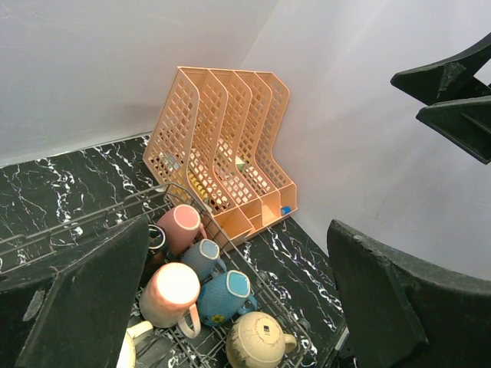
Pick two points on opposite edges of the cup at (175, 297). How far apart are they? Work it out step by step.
Actual size ≈ 11.0 cm
Edges: (165, 327), (186, 265)
Apparent size = √((186 − 165)² + (327 − 265)²) = 65 px
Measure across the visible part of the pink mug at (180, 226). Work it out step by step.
Actual size ≈ 7.9 cm
Edges: (172, 209), (190, 244)
Apparent size = √((190 − 172)² + (244 − 209)²) = 39 px
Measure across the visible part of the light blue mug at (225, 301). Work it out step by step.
Actual size ≈ 7.9 cm
Edges: (215, 278), (232, 317)
Apparent size = √((232 − 215)² + (317 − 278)²) = 43 px
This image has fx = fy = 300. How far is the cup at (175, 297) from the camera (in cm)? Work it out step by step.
Distance = focal length × actual size / apparent size = 300 × 11.0 / 65 = 50.8 cm
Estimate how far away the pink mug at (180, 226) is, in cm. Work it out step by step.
Distance = focal length × actual size / apparent size = 300 × 7.9 / 39 = 60.8 cm
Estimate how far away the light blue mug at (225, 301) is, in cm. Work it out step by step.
Distance = focal length × actual size / apparent size = 300 × 7.9 / 43 = 55.1 cm
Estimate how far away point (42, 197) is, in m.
0.58
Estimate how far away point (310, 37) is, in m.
0.77
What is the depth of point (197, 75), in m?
0.65
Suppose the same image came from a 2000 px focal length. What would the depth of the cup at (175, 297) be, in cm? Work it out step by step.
Distance = focal length × actual size / apparent size = 2000 × 11.0 / 65 = 338.5 cm
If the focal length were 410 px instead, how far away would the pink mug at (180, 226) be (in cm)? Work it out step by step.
Distance = focal length × actual size / apparent size = 410 × 7.9 / 39 = 83.1 cm
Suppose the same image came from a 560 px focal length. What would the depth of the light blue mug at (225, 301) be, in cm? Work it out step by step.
Distance = focal length × actual size / apparent size = 560 × 7.9 / 43 = 102.9 cm
